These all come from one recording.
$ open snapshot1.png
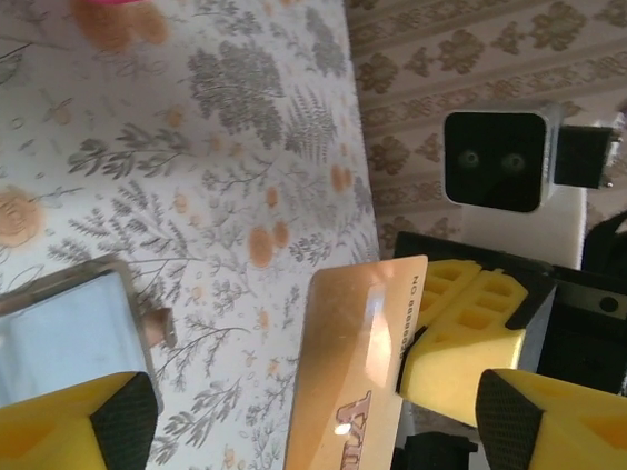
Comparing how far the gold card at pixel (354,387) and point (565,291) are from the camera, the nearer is the gold card at pixel (354,387).
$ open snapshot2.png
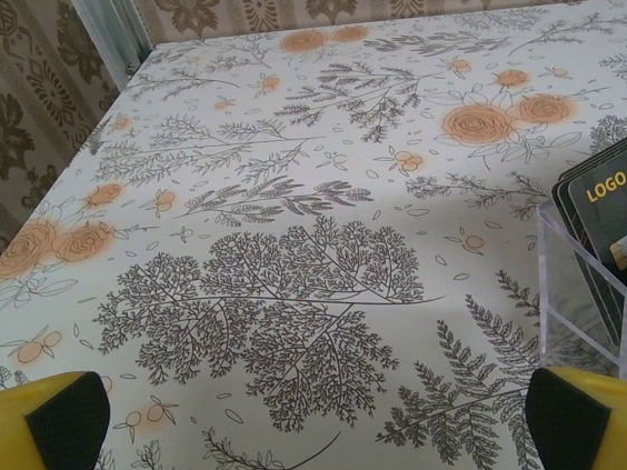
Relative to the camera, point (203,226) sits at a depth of 240 millimetres.
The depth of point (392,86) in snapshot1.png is 730 millimetres.
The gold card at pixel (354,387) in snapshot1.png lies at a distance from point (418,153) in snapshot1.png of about 664 millimetres.
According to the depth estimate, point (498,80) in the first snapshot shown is 656 millimetres from the camera.
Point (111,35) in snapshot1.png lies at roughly 271 millimetres from the camera.
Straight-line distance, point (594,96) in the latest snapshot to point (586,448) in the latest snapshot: 254 millimetres.
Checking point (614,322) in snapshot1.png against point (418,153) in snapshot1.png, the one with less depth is point (614,322) in snapshot1.png.
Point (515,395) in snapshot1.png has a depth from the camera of 78 millimetres.
